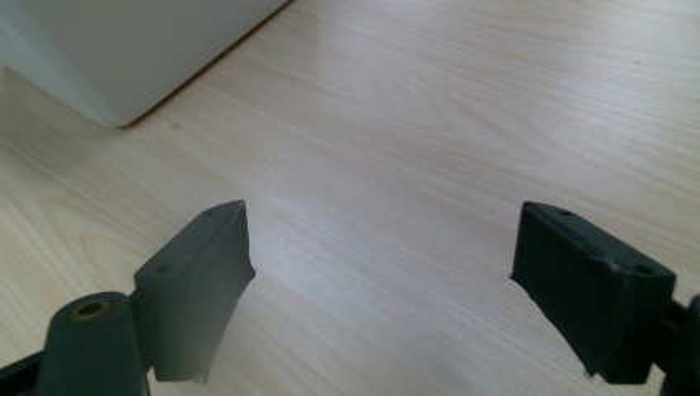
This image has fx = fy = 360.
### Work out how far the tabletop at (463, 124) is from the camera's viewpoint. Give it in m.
0.21

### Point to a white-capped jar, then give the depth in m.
White-capped jar not visible.

